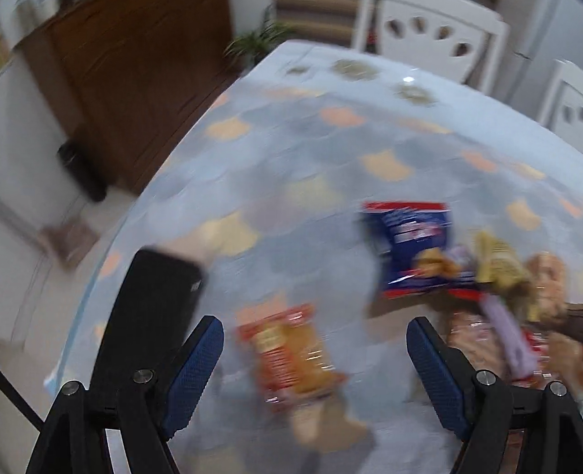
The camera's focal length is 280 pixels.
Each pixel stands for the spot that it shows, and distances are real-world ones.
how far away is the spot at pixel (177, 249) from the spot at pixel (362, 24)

About 655 millimetres.

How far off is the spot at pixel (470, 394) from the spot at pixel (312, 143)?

Estimated: 296 millimetres.

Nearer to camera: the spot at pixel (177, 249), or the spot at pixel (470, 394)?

The spot at pixel (470, 394) is closer to the camera.

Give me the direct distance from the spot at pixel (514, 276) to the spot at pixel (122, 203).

The distance is about 1495 millimetres.

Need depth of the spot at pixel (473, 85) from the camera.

Looks like 535 millimetres.

